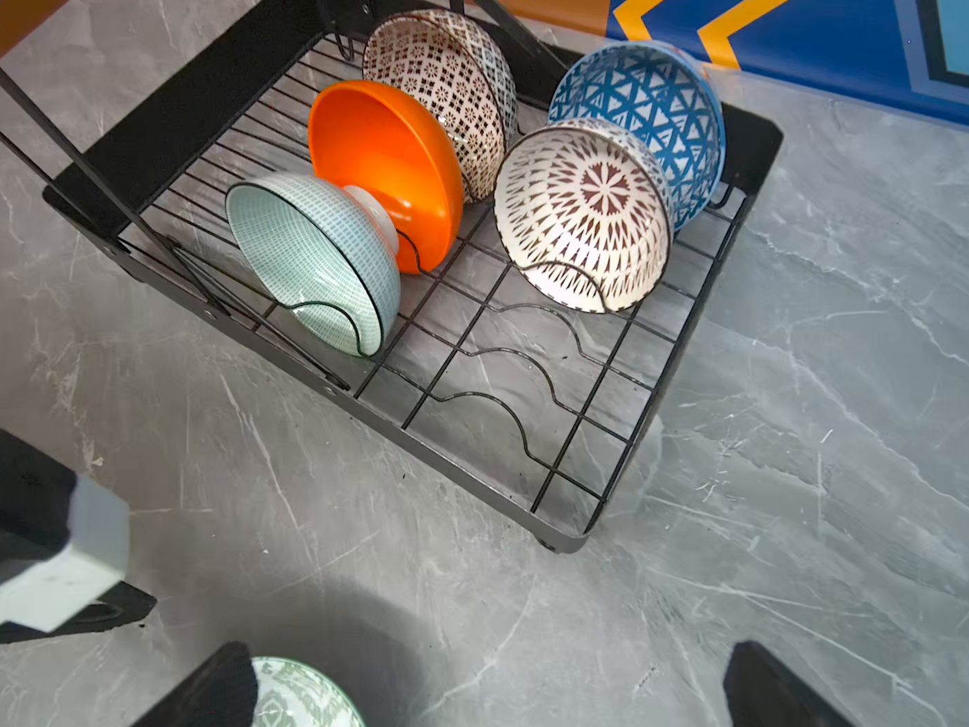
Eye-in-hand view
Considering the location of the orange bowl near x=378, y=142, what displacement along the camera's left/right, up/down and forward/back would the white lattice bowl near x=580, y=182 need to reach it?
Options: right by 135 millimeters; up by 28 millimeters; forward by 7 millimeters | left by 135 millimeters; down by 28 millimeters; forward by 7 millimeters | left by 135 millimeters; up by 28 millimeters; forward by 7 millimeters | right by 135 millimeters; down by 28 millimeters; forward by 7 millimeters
left by 135 millimeters; up by 28 millimeters; forward by 7 millimeters
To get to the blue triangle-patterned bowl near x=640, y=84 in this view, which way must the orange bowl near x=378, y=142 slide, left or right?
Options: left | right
right
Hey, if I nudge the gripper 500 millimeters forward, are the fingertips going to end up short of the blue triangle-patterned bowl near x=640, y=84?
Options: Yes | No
No
